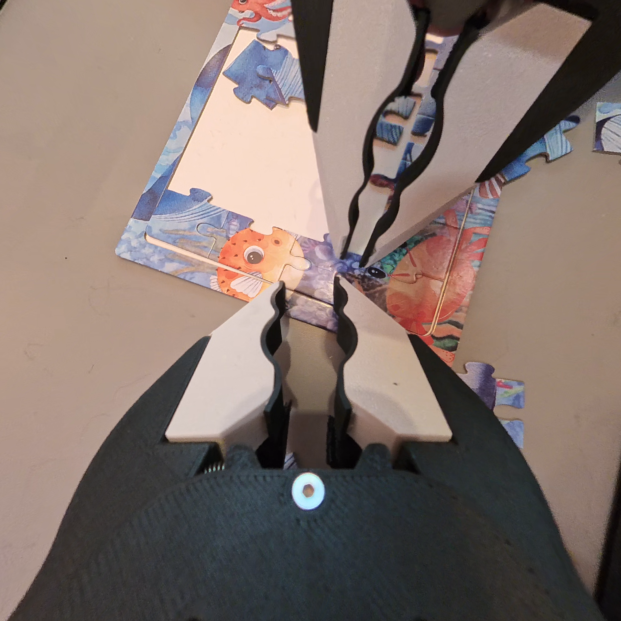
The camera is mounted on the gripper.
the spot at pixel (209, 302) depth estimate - 160 millimetres.
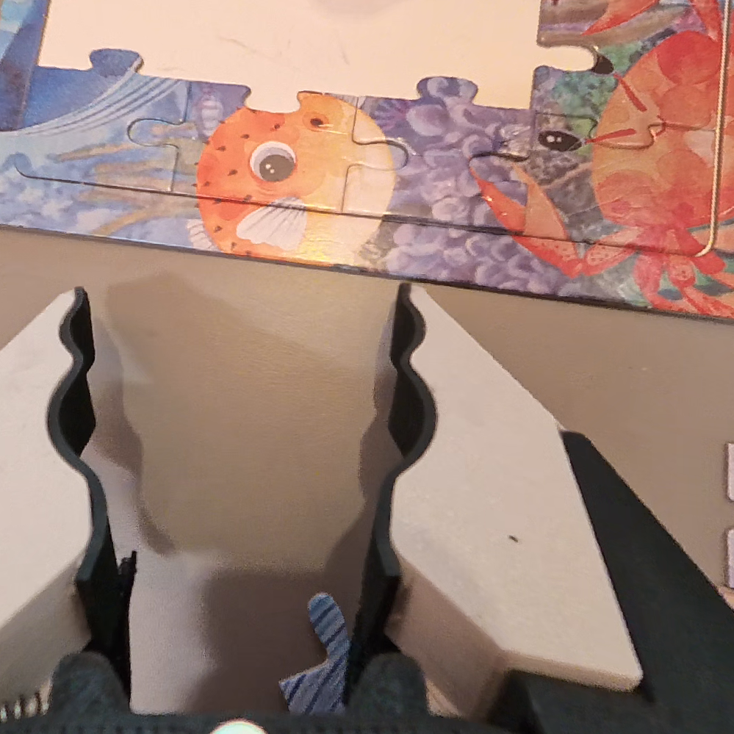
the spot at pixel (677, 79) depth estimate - 177 millimetres.
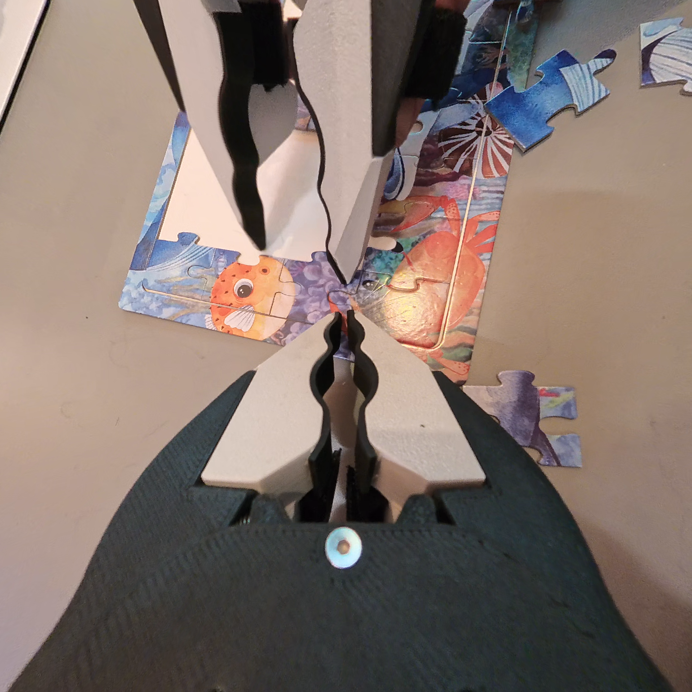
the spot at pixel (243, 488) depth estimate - 63 millimetres.
